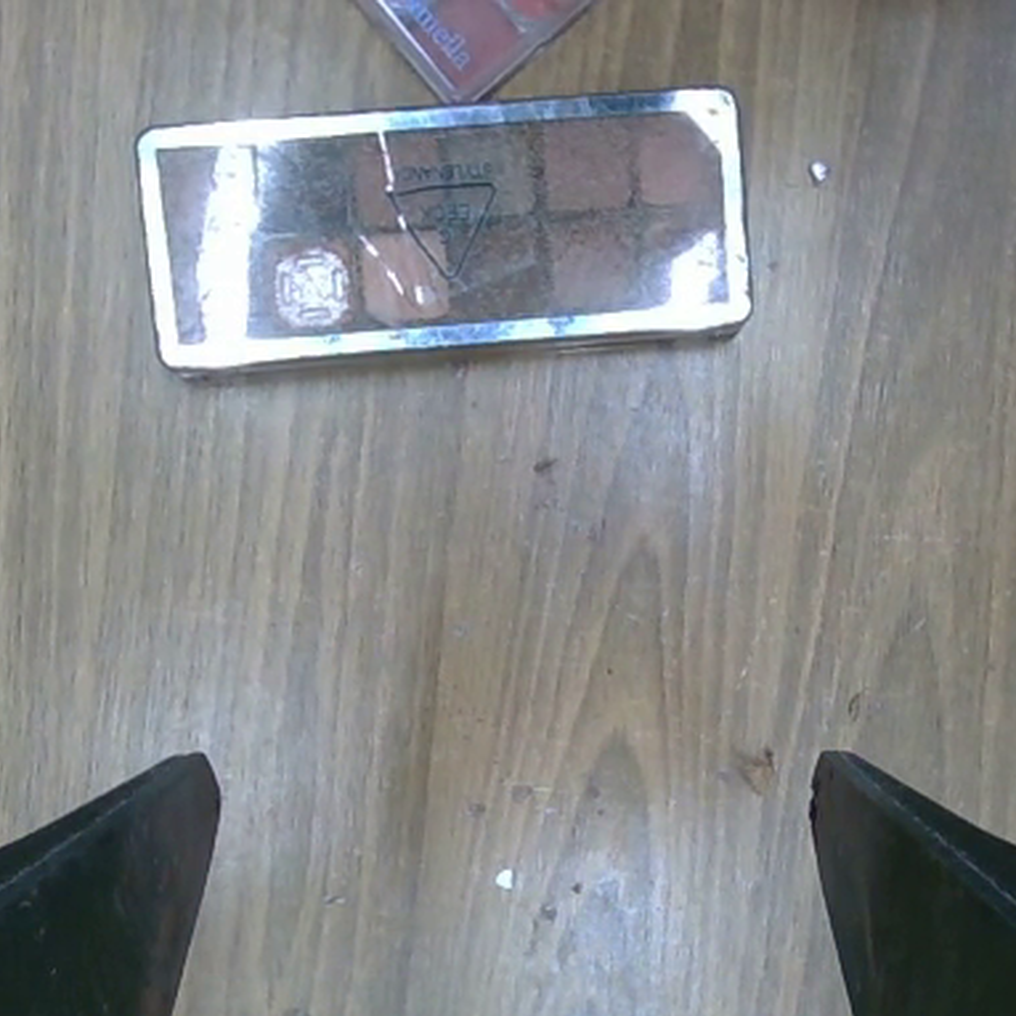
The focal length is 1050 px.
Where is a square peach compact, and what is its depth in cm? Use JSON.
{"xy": [582, 218], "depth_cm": 22.7}
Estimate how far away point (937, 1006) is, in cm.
10.2
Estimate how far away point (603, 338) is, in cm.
23.1
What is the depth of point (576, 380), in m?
0.237
